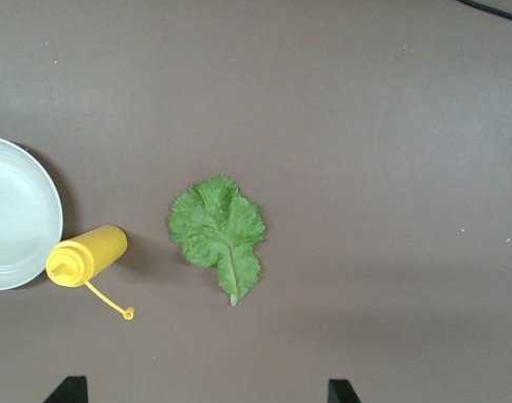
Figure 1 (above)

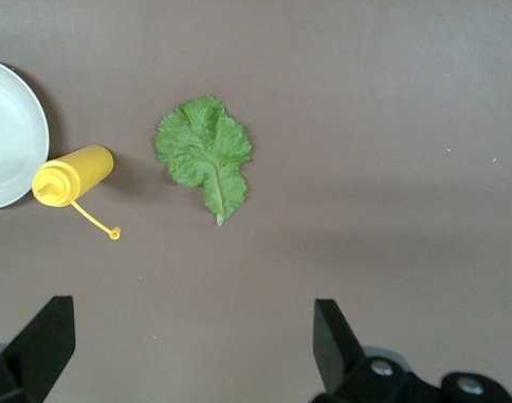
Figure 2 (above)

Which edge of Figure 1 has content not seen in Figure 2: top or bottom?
top
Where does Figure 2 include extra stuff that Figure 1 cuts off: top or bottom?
bottom
